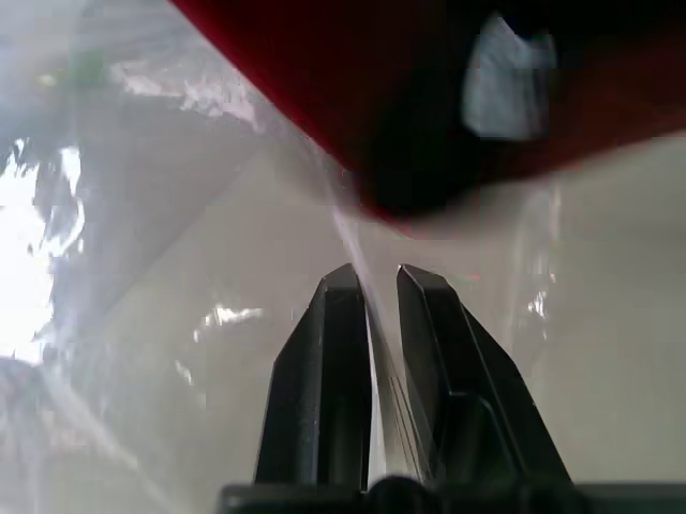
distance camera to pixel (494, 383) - 65 millimetres
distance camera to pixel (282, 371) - 67 millimetres
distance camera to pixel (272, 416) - 62 millimetres
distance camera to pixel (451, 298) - 77 millimetres
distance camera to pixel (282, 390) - 65 millimetres
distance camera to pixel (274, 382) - 66 millimetres
